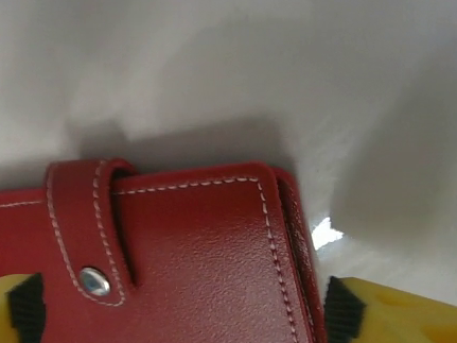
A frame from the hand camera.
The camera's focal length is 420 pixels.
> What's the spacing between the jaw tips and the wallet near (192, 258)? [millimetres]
13 millimetres
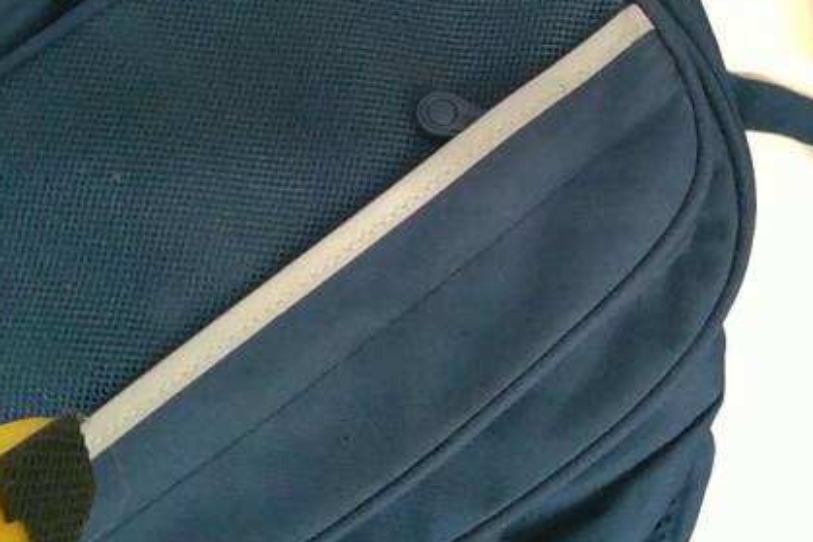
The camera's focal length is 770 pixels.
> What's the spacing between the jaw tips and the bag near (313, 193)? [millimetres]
125 millimetres
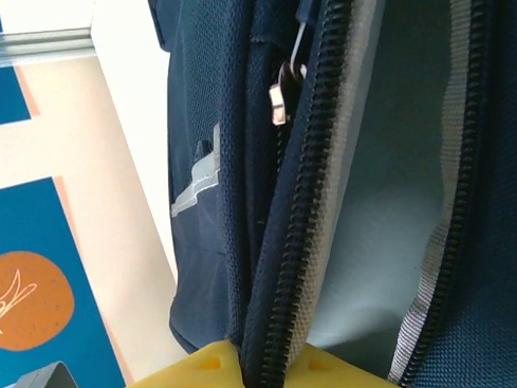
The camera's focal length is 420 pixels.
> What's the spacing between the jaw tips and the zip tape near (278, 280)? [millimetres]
32 millimetres
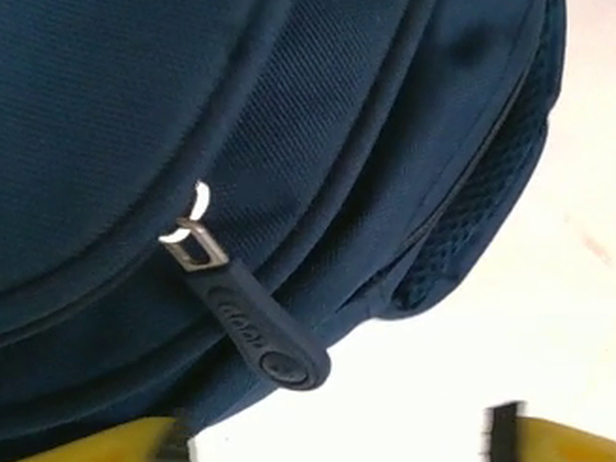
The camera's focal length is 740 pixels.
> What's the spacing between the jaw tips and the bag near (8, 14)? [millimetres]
70 millimetres
